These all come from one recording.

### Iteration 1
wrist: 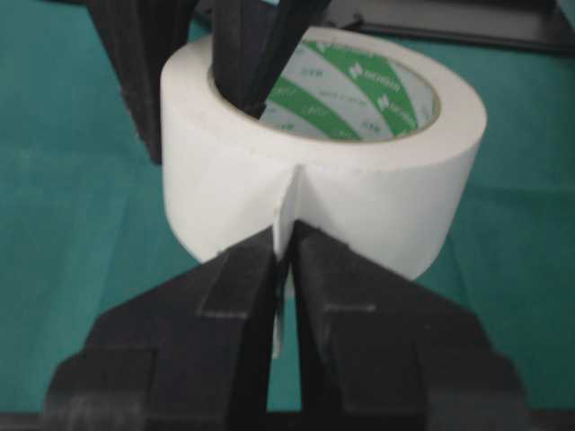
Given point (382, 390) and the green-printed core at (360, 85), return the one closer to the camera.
point (382, 390)


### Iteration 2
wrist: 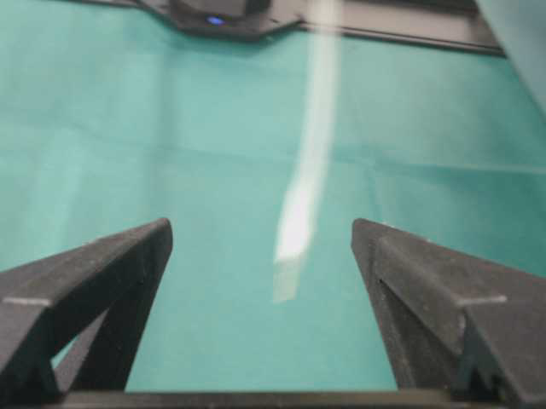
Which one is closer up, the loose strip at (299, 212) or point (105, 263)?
point (105, 263)

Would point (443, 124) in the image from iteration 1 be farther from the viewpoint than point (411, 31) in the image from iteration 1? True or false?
false

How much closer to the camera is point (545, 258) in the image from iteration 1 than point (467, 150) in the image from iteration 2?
10.6cm

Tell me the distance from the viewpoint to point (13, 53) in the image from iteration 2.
approximately 55.8cm

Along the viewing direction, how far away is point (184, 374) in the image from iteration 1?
approximately 8.0cm

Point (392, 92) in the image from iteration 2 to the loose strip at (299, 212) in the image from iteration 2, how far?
approximately 23.3cm

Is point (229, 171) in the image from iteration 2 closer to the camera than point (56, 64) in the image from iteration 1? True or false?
true

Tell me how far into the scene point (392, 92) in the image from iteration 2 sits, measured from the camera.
approximately 60.5cm

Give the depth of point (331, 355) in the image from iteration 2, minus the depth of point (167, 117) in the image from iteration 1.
18.0cm

